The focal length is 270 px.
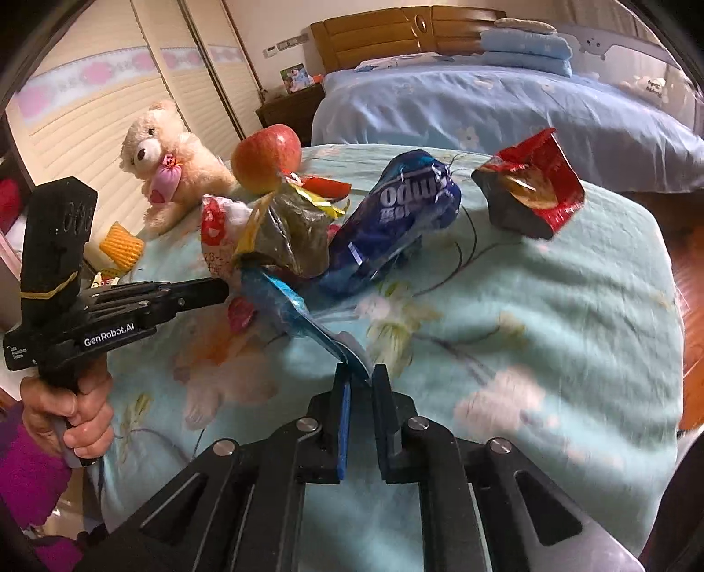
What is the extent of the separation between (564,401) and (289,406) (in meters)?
0.13

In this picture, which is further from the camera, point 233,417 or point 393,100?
point 393,100

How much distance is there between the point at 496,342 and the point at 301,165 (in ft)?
1.06

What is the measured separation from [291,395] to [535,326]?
0.13 m

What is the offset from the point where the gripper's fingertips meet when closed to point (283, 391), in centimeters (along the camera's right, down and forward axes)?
(-3.9, 1.0, 0.4)

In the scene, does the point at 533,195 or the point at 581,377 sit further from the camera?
the point at 533,195

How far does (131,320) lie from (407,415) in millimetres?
141

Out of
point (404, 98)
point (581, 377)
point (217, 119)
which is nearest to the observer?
point (581, 377)

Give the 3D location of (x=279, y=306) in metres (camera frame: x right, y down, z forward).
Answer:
(-0.037, 0.002, 0.127)

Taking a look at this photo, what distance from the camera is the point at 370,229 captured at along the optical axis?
13.9cm

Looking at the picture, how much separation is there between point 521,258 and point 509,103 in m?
0.39

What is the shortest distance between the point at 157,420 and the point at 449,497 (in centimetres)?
19.3

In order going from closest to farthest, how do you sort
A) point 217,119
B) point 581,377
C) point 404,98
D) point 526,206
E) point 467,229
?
1. point 581,377
2. point 526,206
3. point 467,229
4. point 404,98
5. point 217,119

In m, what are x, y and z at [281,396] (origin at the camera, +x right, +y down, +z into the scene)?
(-0.039, 0.049, 0.132)

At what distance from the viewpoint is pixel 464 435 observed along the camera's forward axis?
0.09 meters

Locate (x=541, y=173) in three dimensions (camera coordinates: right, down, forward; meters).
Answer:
(0.125, -0.087, 0.136)

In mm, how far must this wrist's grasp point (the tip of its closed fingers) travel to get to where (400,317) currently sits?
39

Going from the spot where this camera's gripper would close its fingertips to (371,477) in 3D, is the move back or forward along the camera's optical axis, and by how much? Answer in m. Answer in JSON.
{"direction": "back", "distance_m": 0.033}

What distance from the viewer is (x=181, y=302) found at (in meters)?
0.15

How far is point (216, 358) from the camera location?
0.16 meters

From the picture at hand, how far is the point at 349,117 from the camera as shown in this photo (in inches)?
14.31

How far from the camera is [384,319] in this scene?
145mm

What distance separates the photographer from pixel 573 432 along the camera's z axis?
0.08 meters

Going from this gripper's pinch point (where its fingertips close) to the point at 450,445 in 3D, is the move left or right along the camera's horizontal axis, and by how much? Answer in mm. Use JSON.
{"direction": "right", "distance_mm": 27}

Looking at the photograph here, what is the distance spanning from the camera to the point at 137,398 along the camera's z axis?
0.16 m

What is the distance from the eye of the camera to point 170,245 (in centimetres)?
31.8

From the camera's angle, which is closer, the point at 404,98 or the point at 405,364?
the point at 405,364
